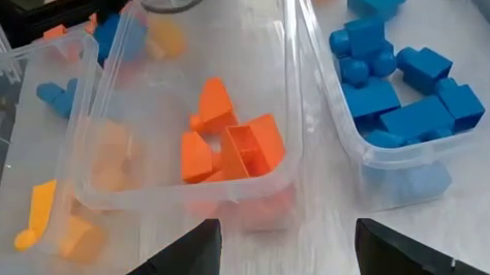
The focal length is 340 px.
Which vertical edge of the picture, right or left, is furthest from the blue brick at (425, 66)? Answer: left
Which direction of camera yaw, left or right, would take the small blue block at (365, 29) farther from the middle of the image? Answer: left
